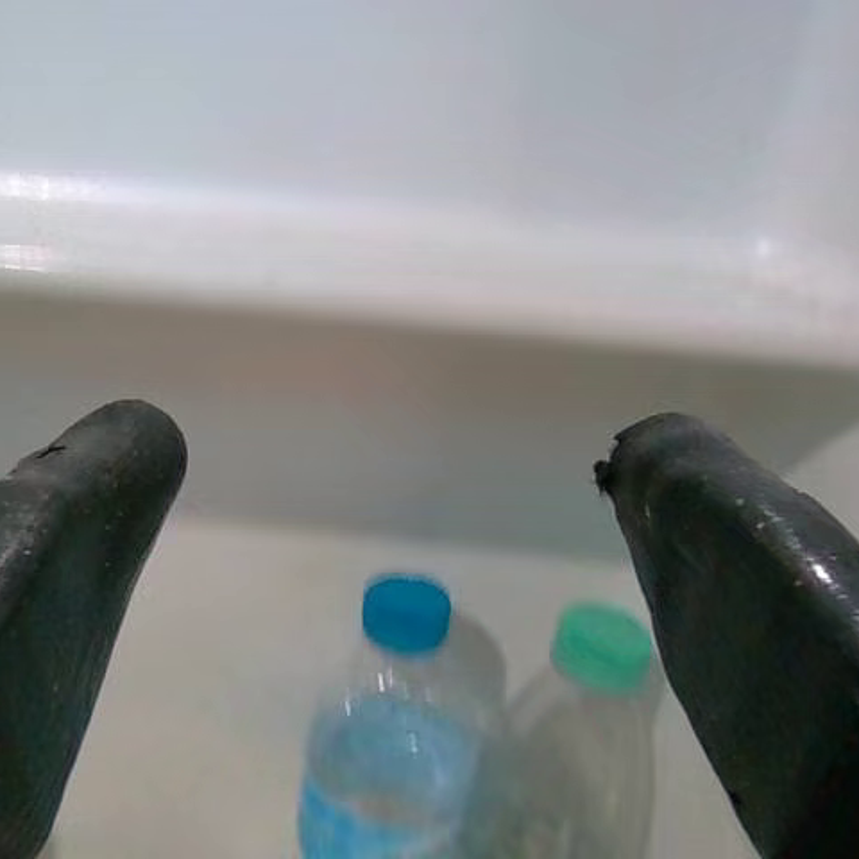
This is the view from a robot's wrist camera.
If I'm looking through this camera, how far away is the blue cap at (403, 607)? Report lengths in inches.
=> The blue cap at (403, 607) sits about 8.5 in away.
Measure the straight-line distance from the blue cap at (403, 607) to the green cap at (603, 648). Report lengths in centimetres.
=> About 5.9 cm.
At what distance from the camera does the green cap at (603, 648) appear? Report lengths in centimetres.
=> The camera is 21.0 cm from the green cap at (603, 648).
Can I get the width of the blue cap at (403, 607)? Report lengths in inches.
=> Around 1.0 in across.
